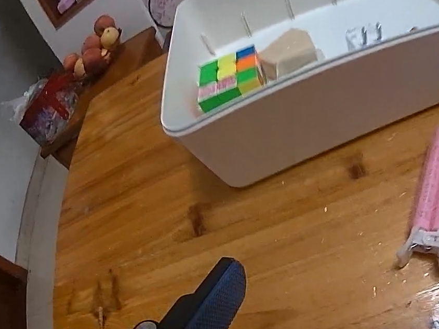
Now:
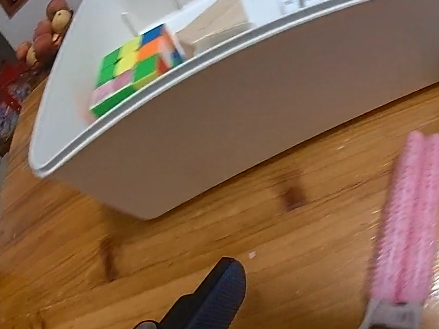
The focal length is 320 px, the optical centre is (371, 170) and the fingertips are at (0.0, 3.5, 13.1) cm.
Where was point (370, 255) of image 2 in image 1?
[411, 208]
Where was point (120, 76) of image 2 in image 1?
[222, 80]
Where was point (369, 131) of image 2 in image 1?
[409, 129]
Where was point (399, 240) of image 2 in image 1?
[431, 190]
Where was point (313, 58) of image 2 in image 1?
[374, 76]
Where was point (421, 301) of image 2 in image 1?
out of view
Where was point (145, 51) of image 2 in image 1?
[243, 63]
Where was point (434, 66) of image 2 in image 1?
out of view
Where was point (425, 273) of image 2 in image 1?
out of view
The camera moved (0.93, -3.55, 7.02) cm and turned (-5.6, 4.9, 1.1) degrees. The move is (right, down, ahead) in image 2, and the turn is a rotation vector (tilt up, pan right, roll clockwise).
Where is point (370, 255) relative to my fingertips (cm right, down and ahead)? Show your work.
Same point in image 1: (411, 208)
Lens distortion: small
With the camera's turn undone = (411, 208) rotated by (5.6, -4.9, -1.1) degrees = (384, 176)
Parallax in y = 176 - 255 = -79 px
Pixels from centre = 176 - 170 = 6 px
Depth = (focal length * move down - pixels from centre * move ahead) / parallax = (320 * (-3.55) - 6 * 7.02) / (-79) = (-1136 - 42.12) / (-79) = -1178.12 / (-79) = 14.9 cm
Right of the camera = (x - centre x) * depth / focal length = (370 - 371) * 14.9 / 320 = 0.0 cm
Down from the camera = (y - centre y) * depth / focal length = (255 - 170) * 14.9 / 320 = 4.0 cm
Offset = (right, down, depth) - fingertips = (0.0, 4.0, 14.9) - (0.0, 3.5, 13.1) = (0.0, 0.5, 1.8) cm
Would closing now pinch that exact spot? no
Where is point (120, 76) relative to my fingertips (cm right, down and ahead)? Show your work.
Same point in image 1: (222, 80)
Lens distortion: too large to triangulate
Estimated depth: about 13.8 cm
Right of the camera: about -14.7 cm
Down from the camera: about -5.5 cm
Offset = (right, down, depth) - fingertips = (-14.7, -5.5, 13.8) - (0.0, 3.5, 13.1) = (-14.7, -9.0, 0.7) cm
Would closing now pinch that exact spot? no
